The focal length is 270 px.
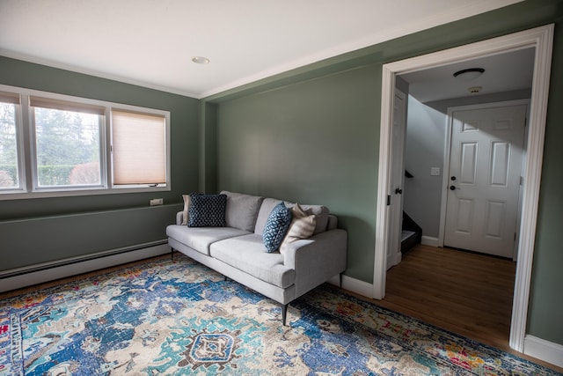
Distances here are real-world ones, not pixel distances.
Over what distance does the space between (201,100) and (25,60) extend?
205 centimetres

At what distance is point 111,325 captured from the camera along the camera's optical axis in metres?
2.19

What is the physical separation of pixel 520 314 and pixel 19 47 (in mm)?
4778

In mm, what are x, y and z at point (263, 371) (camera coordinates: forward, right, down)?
(1725, -114, 1154)

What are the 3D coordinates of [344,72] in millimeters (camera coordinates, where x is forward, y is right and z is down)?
(2799, 644, -1179)

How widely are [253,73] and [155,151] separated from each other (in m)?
1.84

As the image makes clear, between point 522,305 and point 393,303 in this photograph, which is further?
point 393,303

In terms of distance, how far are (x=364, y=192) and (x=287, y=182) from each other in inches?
42.2

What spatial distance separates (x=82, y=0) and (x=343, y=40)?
1984 millimetres

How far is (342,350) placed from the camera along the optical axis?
75.5 inches

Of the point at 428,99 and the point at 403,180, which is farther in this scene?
the point at 428,99

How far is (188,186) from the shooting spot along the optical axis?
436 centimetres

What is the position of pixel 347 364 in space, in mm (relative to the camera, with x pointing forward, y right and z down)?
(1793, 435, 1153)

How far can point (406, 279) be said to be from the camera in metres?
3.13

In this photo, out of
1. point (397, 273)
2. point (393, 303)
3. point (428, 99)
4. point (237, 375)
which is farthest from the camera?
point (428, 99)

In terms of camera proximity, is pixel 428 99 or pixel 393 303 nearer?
pixel 393 303

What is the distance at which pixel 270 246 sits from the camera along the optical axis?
2537 mm

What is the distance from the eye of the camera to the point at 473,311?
2.47m

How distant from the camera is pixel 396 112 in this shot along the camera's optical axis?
3215mm

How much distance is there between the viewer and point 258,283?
238 cm

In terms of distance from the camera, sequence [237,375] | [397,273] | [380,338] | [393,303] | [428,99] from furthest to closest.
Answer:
1. [428,99]
2. [397,273]
3. [393,303]
4. [380,338]
5. [237,375]

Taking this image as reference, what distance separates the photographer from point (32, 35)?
7.74 ft

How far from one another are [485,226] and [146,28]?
191 inches
